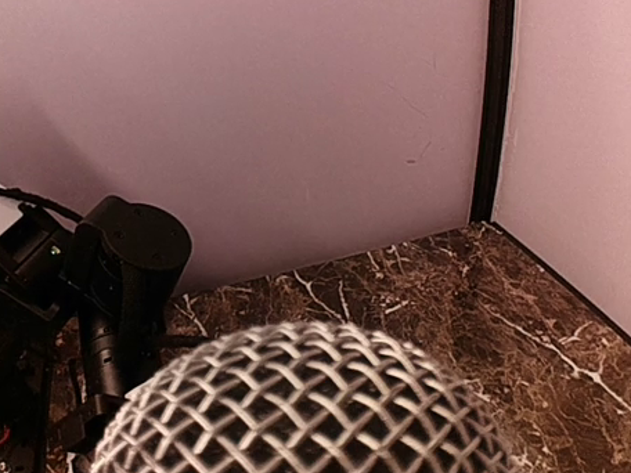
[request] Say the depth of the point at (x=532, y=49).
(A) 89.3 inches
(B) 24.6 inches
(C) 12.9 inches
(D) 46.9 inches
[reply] (B) 24.6 inches
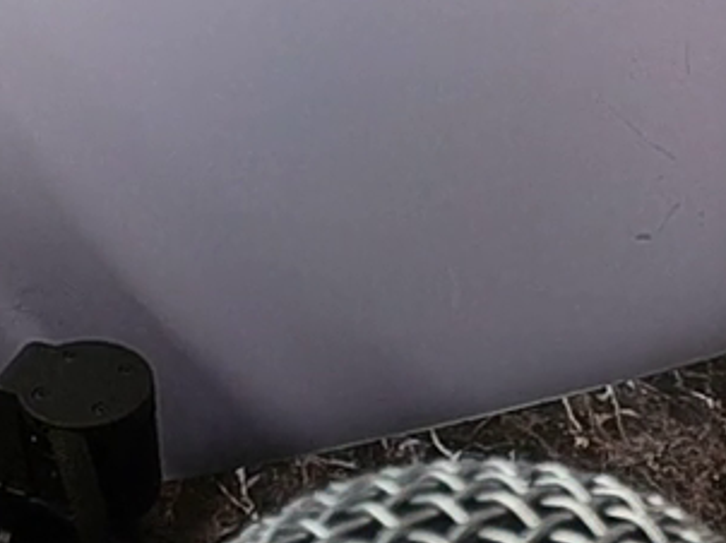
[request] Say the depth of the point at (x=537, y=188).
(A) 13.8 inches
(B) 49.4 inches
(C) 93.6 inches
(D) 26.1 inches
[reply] (D) 26.1 inches
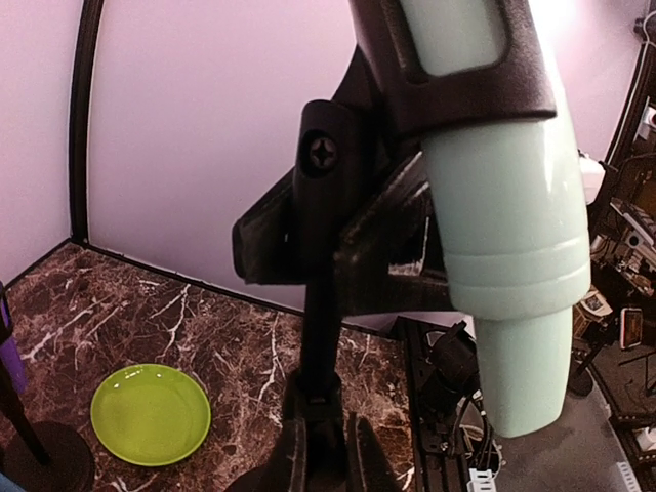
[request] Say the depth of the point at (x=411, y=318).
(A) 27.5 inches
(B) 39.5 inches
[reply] (A) 27.5 inches
